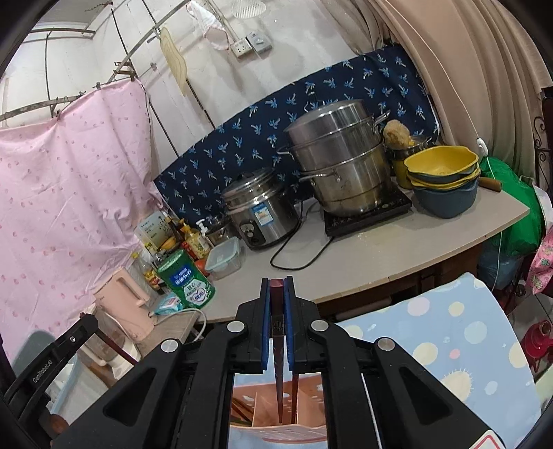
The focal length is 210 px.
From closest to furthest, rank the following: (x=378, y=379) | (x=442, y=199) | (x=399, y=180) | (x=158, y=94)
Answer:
(x=378, y=379) → (x=442, y=199) → (x=399, y=180) → (x=158, y=94)

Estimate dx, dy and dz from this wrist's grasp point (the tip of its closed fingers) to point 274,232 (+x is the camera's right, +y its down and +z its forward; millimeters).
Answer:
(-15, -35, 641)

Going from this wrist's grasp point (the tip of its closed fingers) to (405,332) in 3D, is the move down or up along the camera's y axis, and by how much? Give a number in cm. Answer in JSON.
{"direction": "down", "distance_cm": 15.0}

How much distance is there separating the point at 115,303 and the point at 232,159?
2.575ft

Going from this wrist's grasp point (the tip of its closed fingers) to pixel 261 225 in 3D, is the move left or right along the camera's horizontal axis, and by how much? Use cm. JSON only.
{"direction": "left", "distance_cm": 5.9}

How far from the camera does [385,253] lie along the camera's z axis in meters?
0.483

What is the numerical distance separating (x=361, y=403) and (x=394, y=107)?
0.947 m

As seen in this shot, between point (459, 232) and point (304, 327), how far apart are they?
0.536 m

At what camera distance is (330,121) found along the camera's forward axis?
0.477m

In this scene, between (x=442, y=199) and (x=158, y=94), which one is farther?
(x=158, y=94)

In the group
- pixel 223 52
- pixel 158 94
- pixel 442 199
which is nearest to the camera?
pixel 442 199

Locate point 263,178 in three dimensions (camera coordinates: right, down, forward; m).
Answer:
(-0.050, -0.189, 0.738)

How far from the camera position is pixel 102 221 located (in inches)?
28.64

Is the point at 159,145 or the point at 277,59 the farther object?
the point at 159,145

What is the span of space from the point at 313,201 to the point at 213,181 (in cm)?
51.2

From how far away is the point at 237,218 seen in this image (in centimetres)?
76.9

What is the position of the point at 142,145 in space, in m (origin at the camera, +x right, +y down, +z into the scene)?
(-0.754, -0.480, 0.948)

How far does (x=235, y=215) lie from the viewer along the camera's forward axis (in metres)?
0.767

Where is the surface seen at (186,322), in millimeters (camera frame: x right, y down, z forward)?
(-282, 280, 578)

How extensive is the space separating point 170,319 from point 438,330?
29.81 inches

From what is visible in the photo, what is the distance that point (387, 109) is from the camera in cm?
68.8

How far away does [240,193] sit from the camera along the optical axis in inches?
28.83

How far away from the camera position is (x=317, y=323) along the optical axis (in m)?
0.075

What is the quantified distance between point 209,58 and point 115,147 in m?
0.661

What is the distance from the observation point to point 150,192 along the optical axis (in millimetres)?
1028

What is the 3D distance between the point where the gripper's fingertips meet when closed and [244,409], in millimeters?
279

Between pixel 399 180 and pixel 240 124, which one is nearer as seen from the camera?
pixel 399 180
